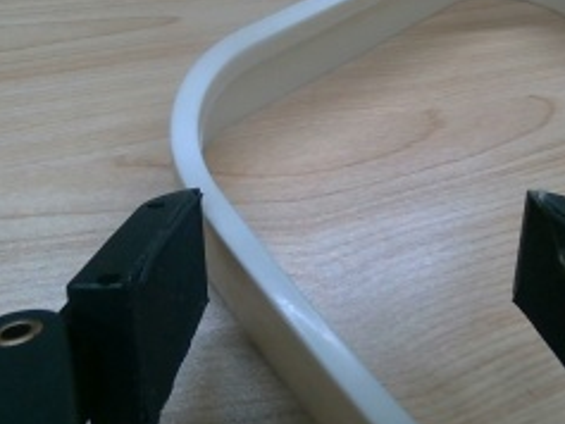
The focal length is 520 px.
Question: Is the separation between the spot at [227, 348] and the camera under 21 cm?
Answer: Yes.

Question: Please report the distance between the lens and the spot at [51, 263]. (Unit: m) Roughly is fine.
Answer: 0.13 m.

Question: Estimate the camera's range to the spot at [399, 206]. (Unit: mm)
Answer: 145 mm.

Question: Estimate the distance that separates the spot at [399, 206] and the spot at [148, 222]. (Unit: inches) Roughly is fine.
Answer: 3 in.

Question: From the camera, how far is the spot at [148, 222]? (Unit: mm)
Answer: 82 mm.

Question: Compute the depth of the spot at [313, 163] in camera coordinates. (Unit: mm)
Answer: 151 mm.

